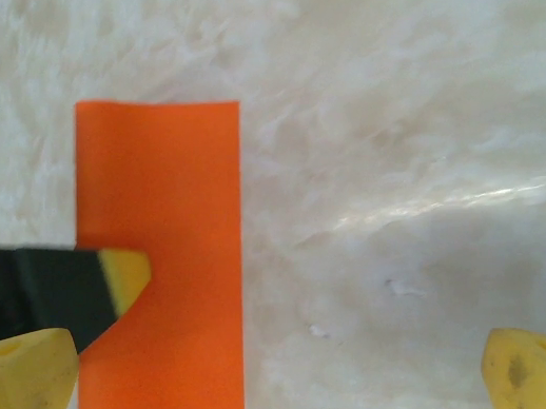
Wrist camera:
Operator: How far into the scene is the spot at pixel x=173, y=190, counting from the camera? Round it.
Robot: The estimated depth of the spot at pixel x=173, y=190 from the camera is 0.24 m.
Operator: What's the distance to the paper at pixel x=172, y=189 from the camera position? Round it.
Robot: The camera is separated from the paper at pixel x=172, y=189 by 0.24 m.
Operator: How much greater is the camera distance to the spot at pixel x=311, y=194 than to the spot at pixel x=405, y=189? Round it.
Robot: The spot at pixel x=311, y=194 is farther from the camera than the spot at pixel x=405, y=189 by 0.03 m.
